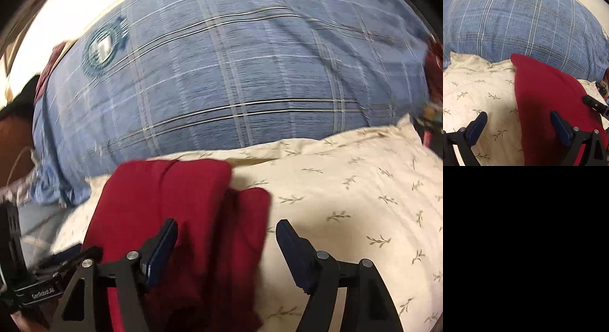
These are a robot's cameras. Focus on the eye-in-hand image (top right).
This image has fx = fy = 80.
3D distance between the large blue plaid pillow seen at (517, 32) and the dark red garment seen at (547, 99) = 20.1 cm
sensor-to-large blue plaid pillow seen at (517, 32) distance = 21.0 cm
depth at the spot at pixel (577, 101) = 15.1 cm
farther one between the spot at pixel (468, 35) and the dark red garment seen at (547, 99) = the spot at pixel (468, 35)
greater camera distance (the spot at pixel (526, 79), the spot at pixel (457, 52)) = the spot at pixel (457, 52)
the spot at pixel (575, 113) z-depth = 12.8 cm
